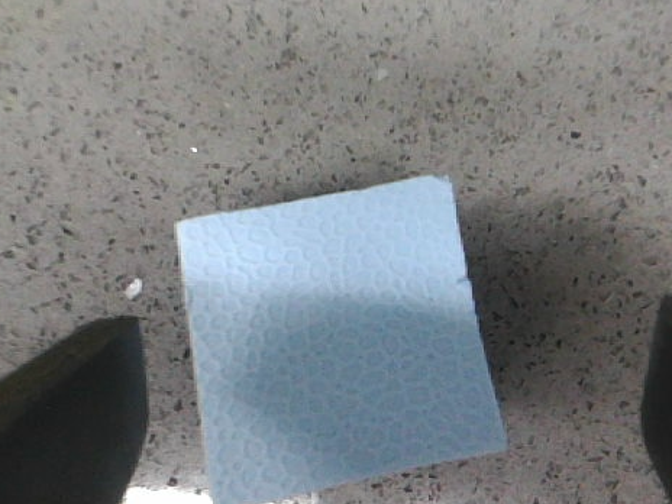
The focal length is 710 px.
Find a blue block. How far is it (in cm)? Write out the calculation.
Pixel: (341, 367)
Edge pixels: (304, 200), (361, 478)
Size in pixels = √((361 − 304)² + (478 − 200)²) = 284 px
True size ≈ 5.7 cm
Depth = focal length × true size ÷ size in pixels = 710 × 5.7 ÷ 284 = 14.2 cm
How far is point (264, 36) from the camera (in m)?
0.222
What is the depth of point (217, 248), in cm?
14.8
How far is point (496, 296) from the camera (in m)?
0.209
